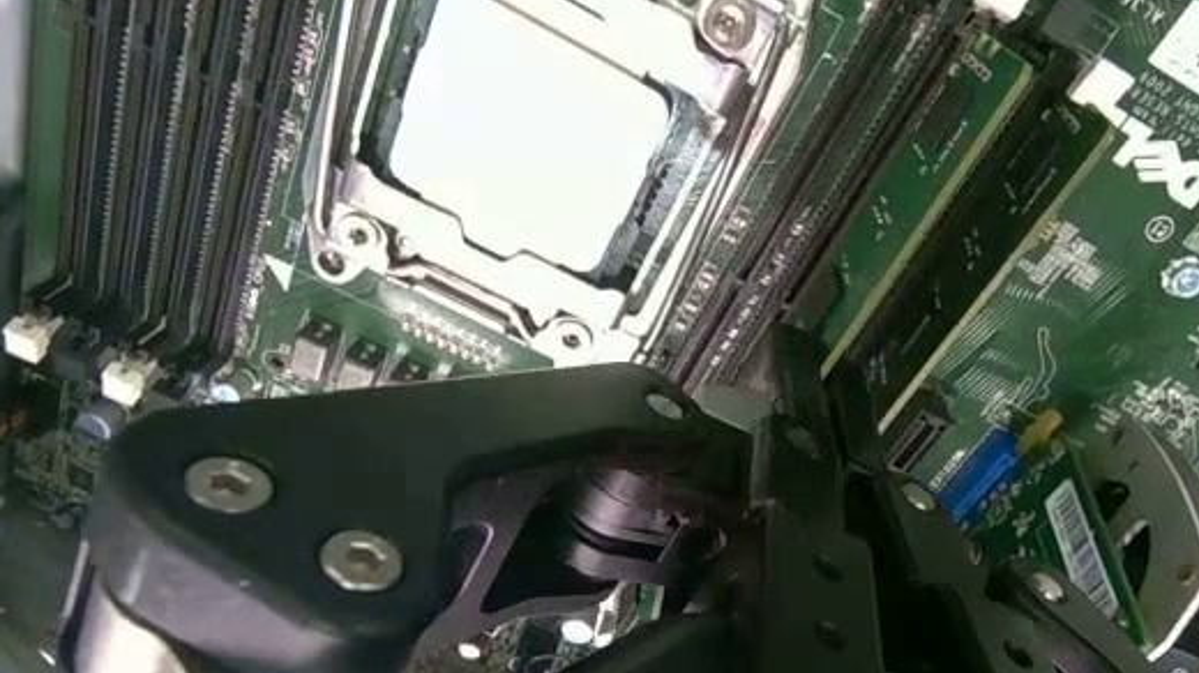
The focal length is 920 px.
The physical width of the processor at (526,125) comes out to 4.4 cm.
